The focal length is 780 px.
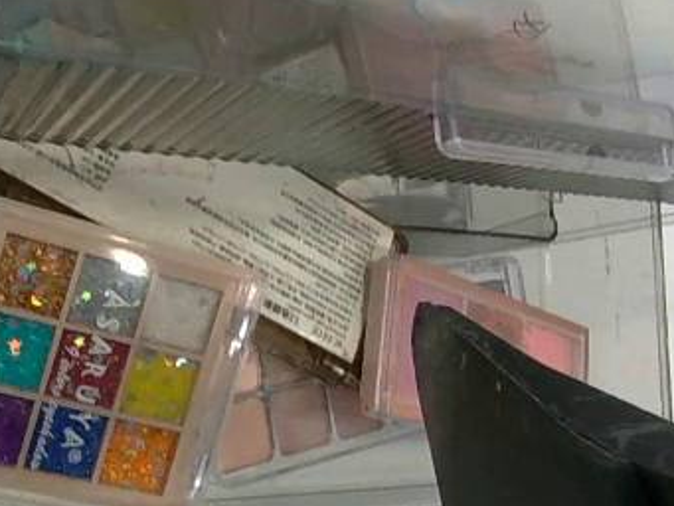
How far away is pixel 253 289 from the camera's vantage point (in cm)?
20.9

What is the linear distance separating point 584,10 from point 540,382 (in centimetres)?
7.3

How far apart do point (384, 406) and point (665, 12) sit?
0.405 ft

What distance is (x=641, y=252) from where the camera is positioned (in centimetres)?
29.0

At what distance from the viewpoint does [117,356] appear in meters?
0.19

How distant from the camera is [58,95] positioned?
13.2 centimetres

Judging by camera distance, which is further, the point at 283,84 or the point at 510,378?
the point at 283,84

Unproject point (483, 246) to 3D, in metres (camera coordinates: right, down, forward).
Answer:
(0.055, -0.003, 0.307)

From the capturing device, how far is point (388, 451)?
0.846 feet

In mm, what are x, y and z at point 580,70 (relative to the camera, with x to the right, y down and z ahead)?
(47, -36, 159)

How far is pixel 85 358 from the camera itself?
18.8 centimetres

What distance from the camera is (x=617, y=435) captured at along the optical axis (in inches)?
3.49

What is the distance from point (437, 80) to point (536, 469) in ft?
0.27

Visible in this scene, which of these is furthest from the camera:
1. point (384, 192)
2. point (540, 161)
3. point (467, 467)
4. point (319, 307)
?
point (384, 192)

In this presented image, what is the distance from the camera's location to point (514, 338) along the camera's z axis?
0.26 metres

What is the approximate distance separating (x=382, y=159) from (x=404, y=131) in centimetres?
2.8

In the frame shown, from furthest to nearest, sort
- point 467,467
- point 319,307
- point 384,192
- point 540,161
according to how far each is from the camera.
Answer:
point 384,192, point 319,307, point 540,161, point 467,467

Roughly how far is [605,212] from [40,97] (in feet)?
0.74

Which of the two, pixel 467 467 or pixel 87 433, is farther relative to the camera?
pixel 87 433

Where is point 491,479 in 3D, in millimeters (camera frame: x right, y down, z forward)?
(21, 31, 112)

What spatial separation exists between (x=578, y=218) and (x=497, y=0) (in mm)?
185

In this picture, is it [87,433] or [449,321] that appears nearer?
[449,321]

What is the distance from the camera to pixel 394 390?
0.23 meters
